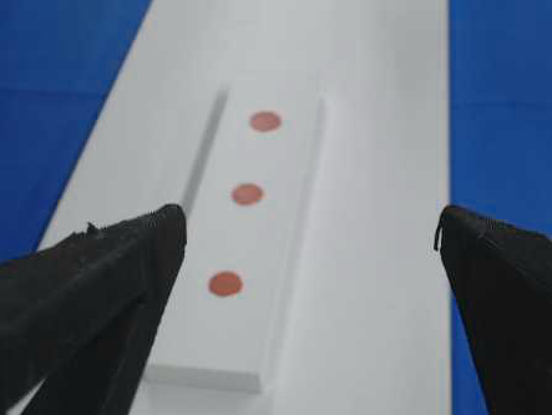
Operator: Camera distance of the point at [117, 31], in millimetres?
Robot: Somewhere near 575 millimetres.
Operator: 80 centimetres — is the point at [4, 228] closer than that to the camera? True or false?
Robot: true
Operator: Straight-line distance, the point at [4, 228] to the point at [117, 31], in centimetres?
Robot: Looks like 19.4 centimetres.
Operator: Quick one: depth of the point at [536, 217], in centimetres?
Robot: Around 42.6 centimetres.
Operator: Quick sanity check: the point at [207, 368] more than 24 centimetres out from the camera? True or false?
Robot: true
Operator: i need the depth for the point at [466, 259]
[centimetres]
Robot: Roughly 14.3 centimetres from the viewpoint.
